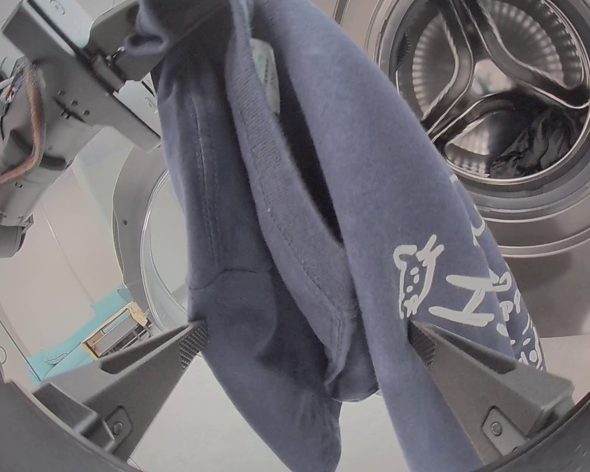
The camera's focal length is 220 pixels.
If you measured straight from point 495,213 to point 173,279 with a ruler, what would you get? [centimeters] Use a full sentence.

The distance of point 495,213 from point 173,279 is about 47.3 cm.

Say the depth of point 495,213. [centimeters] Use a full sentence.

Point 495,213 is at a depth of 22.3 cm.

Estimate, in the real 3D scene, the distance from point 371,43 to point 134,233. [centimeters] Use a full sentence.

As the crow flies, point 371,43 to point 134,233 is 43.4 cm.

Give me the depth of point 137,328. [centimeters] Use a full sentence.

Seen from the camera, point 137,328 lies at a depth of 208.7 cm.

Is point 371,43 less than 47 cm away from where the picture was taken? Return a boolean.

True

